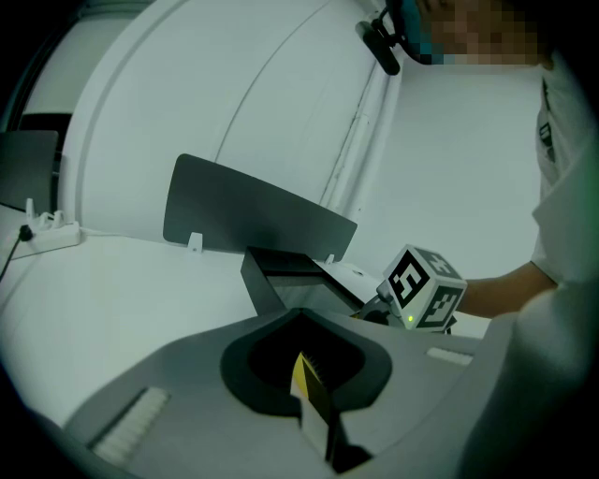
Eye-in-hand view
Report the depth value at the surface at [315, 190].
around 67.2 cm
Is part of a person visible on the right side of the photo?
Yes, part of a person is visible.
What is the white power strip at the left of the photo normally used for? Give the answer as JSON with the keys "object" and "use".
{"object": "power strip", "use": "supplying electricity to several plugged-in devices"}
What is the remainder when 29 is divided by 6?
The remainder is 5
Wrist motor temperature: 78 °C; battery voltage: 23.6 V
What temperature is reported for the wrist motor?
The wrist motor temperature is 78 °C.
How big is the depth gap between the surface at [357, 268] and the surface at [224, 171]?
around 54.1 cm
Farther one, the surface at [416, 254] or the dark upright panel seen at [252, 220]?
the dark upright panel seen at [252, 220]
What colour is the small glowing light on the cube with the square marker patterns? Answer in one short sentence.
The small light is yellowish green.
